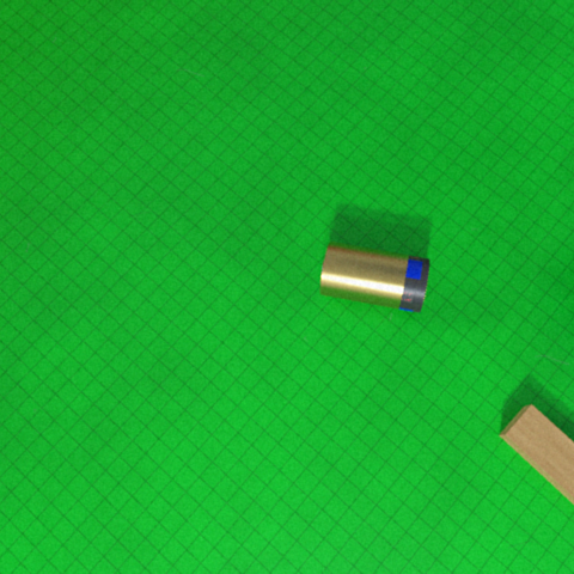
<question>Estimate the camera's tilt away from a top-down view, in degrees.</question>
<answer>16</answer>
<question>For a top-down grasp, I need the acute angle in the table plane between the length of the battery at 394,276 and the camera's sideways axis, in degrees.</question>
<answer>12</answer>
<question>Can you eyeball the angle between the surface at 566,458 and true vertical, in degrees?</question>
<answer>90</answer>
